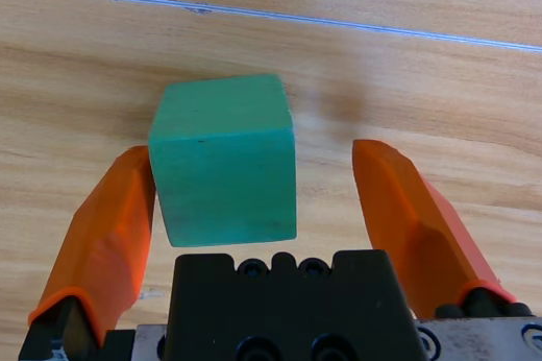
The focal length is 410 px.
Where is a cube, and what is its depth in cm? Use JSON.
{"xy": [221, 143], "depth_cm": 10.9}
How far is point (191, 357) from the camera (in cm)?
6.1
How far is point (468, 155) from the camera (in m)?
0.159
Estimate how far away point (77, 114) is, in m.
0.152
